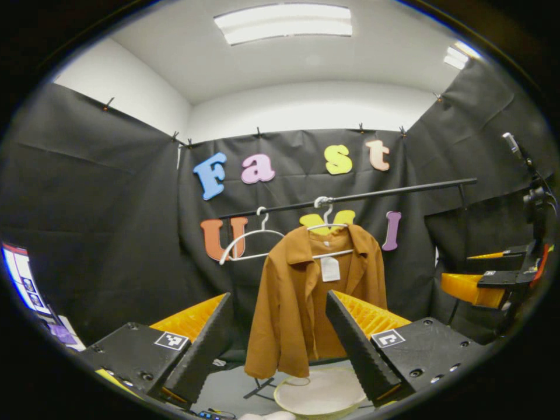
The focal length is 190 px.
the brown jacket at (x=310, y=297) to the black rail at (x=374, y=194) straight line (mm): 351
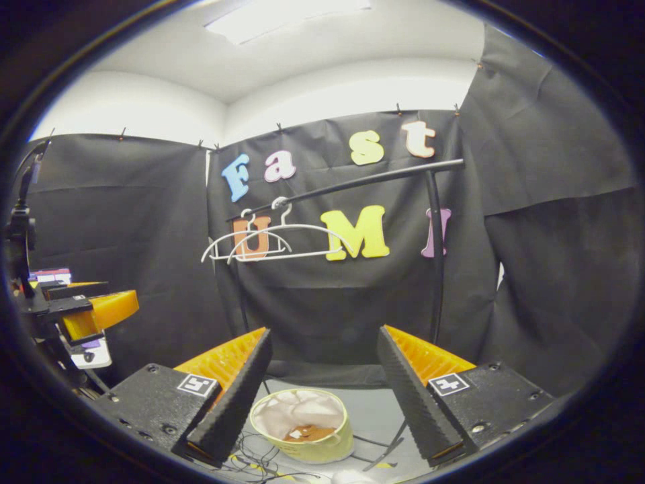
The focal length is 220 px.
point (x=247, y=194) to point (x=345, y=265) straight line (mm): 812
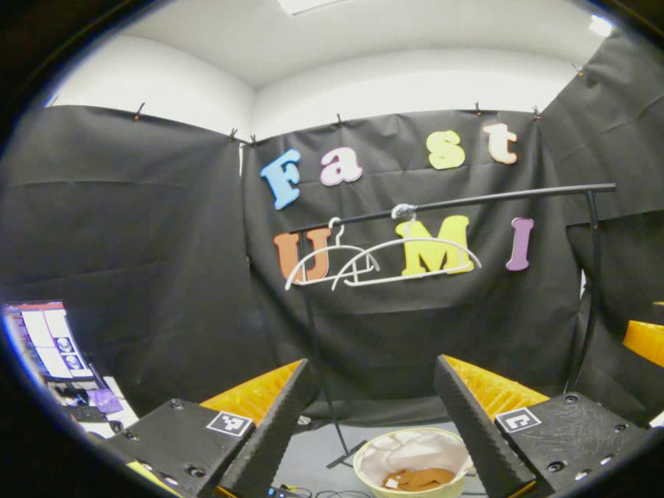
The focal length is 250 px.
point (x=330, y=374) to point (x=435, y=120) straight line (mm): 1632
